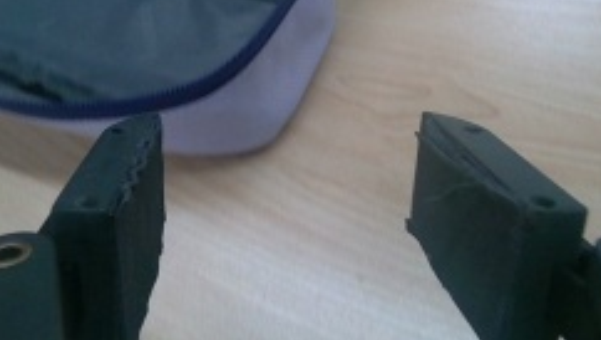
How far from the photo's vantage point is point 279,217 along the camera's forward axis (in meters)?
0.190

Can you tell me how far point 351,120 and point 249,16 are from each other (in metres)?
0.068

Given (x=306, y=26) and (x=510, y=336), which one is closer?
(x=510, y=336)

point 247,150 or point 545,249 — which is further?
point 247,150

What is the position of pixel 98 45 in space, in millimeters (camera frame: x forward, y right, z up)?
(228, -90, 55)

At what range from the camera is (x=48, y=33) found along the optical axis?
0.233 meters

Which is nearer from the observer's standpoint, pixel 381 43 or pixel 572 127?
pixel 572 127

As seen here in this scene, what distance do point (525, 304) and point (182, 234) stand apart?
0.429ft

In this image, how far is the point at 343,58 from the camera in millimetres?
227

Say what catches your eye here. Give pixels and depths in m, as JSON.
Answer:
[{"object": "case", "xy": [93, 13], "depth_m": 0.240}]

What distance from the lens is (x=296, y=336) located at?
170 millimetres

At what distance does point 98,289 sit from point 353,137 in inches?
5.70

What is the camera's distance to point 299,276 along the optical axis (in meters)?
0.180

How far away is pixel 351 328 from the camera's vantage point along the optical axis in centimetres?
17.1

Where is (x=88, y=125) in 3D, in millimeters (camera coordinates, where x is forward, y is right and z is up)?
(184, -75, 16)

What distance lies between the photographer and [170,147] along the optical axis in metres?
0.194

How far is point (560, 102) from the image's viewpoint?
0.691 ft

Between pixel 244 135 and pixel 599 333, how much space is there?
0.138 meters
